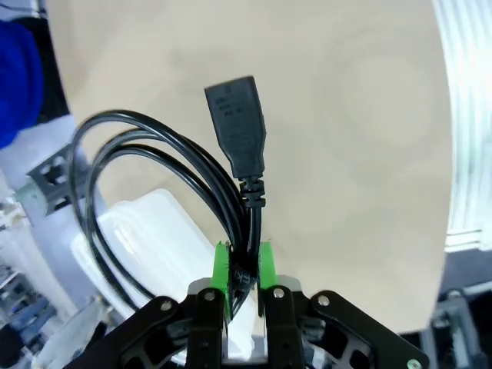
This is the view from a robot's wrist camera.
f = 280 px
Query: Please work out how wide the chunky plug is.
Result: 2.3 cm
Query: Quick one: depth of the chunky plug?
Result: 12.5 cm
Query: The chunky plug: how long?
Result: 4.6 cm
